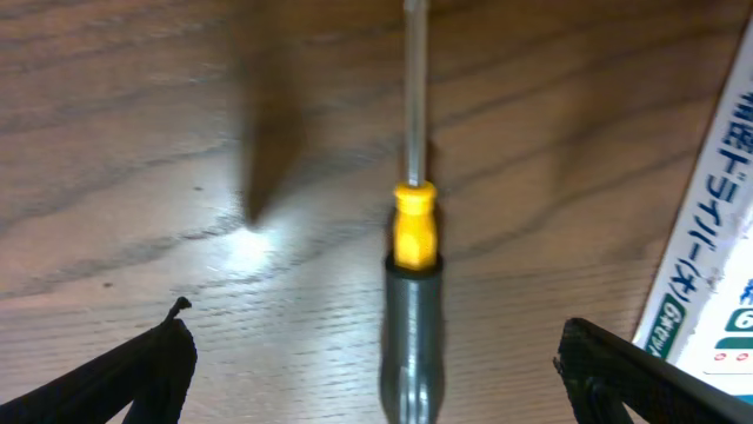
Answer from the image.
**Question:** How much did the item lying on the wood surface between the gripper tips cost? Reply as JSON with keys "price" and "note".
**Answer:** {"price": null, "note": "can't tell the price from a photo"}

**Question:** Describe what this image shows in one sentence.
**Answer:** A small screwdriver with a black and yellow handle lies on a wood-grain surface between two black gripper tips, with a white item printed with Japanese text partly visible on the right.

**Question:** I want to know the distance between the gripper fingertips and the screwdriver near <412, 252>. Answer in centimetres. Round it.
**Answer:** 3

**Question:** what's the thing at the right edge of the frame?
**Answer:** a white packet or card with Japanese text

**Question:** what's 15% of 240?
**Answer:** 36

